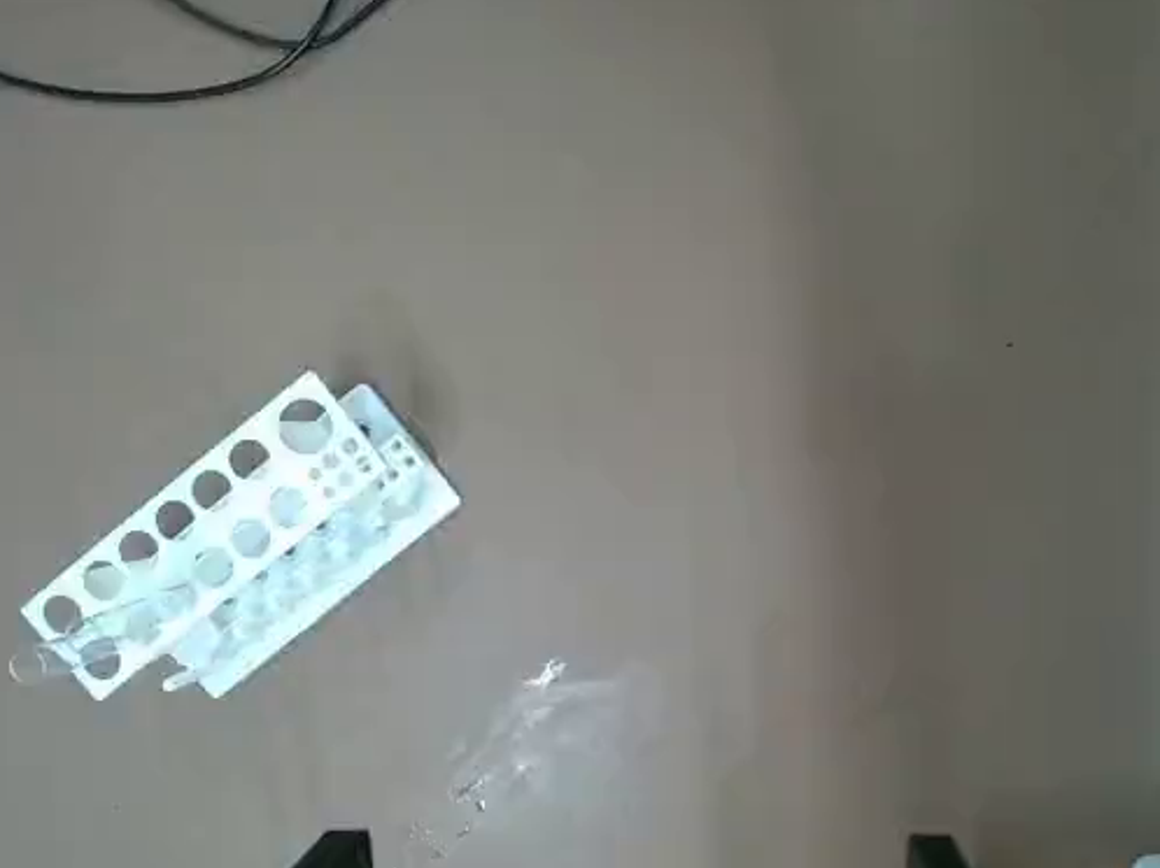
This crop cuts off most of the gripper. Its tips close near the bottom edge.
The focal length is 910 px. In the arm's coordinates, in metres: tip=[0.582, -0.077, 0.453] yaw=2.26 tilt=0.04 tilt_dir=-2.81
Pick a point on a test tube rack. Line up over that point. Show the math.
Test tube rack: at (231, 543)
Spot straight below the gripper: (682, 572)
Gap right in the picture ≈ -0.251 m
Gap up in the picture ≈ 0.028 m
Picture right, in the arm's axes = (cos(yaw), sin(yaw)) = (cos(2.26), sin(2.26)) = (-0.636, 0.772)
Picture up, in the arm's axes = (-sin(yaw), cos(yaw)) = (-0.772, -0.636)
Move = gap right × picture right + gap up × picture up = -0.251 × (-0.636, 0.772) + 0.028 × (-0.772, -0.636) = (0.138, -0.212) m
Goal = tip + move = (0.582, -0.077) + (0.138, -0.212) = (0.720, -0.289) m
Length of the move = √(0.138² + (-0.212)²) = 0.253 m
Lined up before moving (within 0.02 m)? 0.253 ≥ 0.02, so no
